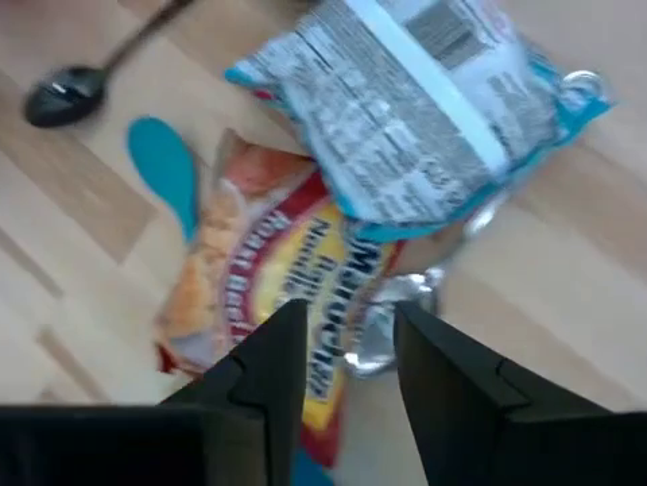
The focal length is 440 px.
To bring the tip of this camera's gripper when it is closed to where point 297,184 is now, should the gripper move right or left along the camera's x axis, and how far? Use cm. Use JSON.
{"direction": "left", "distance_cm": 2.1}

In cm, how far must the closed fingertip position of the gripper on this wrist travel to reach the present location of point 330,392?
9.9

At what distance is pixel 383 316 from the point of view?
212mm

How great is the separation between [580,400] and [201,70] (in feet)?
0.849

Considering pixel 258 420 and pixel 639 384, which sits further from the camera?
pixel 639 384

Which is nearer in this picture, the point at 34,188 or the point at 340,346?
the point at 340,346

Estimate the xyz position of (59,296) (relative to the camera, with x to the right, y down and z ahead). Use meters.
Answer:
(-0.181, 0.037, 0.294)

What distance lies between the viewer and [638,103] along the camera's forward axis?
203 millimetres

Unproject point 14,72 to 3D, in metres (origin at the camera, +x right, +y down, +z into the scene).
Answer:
(-0.216, -0.119, 0.298)

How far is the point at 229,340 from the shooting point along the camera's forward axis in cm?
20.7

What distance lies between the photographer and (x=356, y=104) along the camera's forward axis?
0.587ft

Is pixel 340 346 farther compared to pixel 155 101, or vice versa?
pixel 155 101

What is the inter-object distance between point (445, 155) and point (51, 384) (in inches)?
11.79

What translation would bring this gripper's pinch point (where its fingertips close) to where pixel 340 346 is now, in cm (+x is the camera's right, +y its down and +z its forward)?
(0.0, 2.6, 8.3)

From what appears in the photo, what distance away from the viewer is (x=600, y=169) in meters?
0.207

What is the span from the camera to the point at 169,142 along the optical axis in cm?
25.4

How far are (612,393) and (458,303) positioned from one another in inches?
3.17

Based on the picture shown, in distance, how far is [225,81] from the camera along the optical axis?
0.256 metres

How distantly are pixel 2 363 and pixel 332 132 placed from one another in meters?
0.300

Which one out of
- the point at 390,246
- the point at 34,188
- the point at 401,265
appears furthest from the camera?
the point at 34,188

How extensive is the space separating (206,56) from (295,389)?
232 millimetres

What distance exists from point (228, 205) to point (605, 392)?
20.2cm

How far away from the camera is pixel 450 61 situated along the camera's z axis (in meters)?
0.176

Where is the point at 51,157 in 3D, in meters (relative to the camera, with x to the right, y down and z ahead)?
(-0.185, -0.058, 0.292)

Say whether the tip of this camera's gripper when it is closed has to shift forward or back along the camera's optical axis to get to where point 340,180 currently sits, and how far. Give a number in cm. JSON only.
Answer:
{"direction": "forward", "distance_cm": 8.3}

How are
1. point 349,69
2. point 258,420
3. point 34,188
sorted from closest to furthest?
point 258,420, point 349,69, point 34,188

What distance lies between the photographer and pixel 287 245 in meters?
0.203
